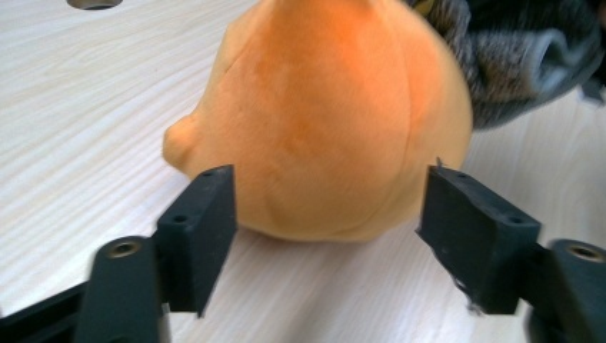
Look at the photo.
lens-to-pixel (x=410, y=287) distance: 164mm
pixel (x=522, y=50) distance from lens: 130mm
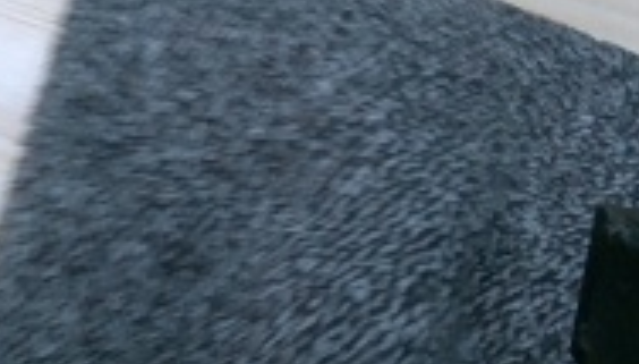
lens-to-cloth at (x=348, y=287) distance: 118mm
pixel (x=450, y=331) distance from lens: 122mm
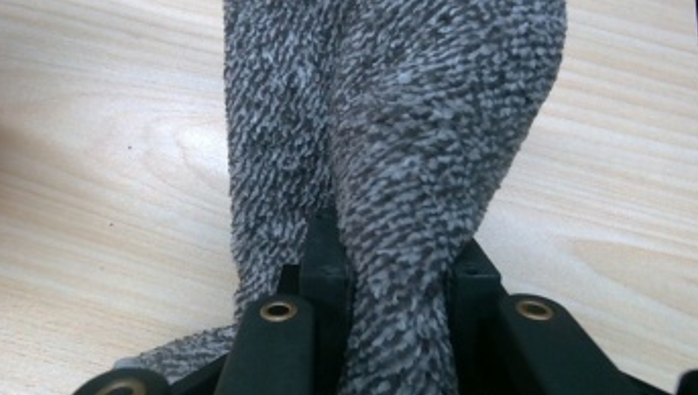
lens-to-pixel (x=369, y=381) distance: 71mm
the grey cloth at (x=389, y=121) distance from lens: 83mm
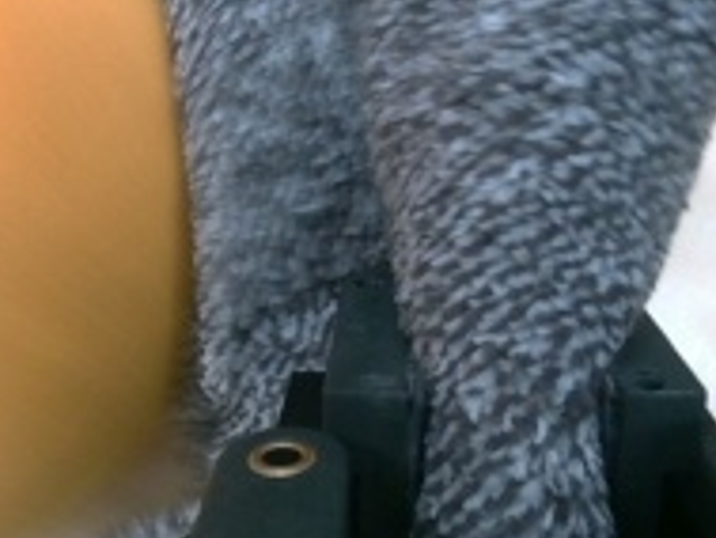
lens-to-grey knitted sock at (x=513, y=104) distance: 80mm
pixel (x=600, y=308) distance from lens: 77mm
